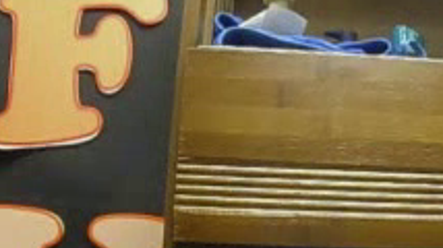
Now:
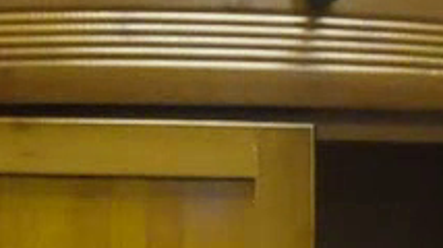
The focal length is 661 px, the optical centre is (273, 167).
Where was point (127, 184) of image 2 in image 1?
out of view
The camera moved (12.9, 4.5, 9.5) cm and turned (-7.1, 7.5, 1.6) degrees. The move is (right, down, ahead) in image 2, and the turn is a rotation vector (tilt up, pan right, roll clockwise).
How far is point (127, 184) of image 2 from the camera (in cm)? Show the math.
Same point in image 1: out of view, so can't triangulate
Estimated depth ≈ 34.4 cm
